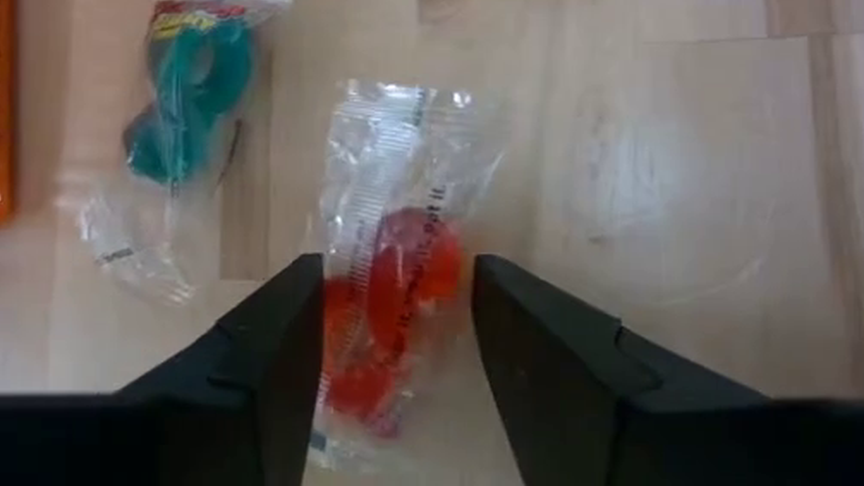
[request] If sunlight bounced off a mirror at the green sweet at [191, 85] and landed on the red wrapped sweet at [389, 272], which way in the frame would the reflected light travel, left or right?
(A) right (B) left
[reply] (A)
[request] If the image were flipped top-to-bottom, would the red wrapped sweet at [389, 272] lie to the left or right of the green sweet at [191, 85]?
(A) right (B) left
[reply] (A)
